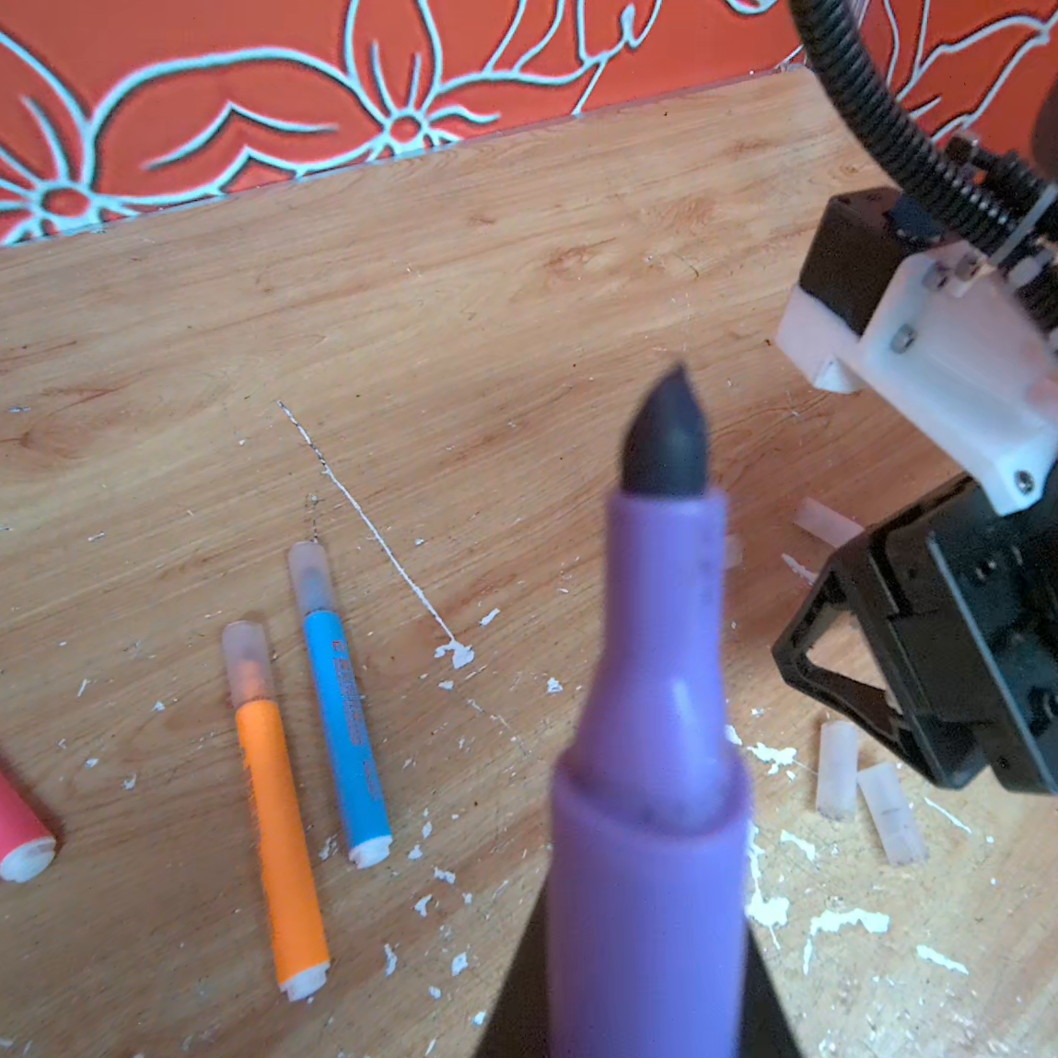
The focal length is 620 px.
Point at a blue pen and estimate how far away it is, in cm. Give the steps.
Pixel: (309, 569)
Endpoints: (307, 541), (374, 863)
Apparent size = sqrt((374 - 307)^2 + (863 - 541)^2) = 329 px
Physical size ≈ 13.5 cm
Depth = focal length * physical size / apparent size = 620 * 13.5 / 329 = 25.4 cm
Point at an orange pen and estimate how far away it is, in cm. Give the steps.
Pixel: (297, 930)
Endpoints: (246, 621), (308, 997)
Apparent size = sqrt((308 - 246)^2 + (997 - 621)^2) = 381 px
Physical size ≈ 13.5 cm
Depth = focal length * physical size / apparent size = 620 * 13.5 / 381 = 22.0 cm
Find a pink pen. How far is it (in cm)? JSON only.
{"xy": [9, 834], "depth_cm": 21.5}
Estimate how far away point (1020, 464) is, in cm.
15.1
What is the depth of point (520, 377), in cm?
36.8
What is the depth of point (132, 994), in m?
0.207
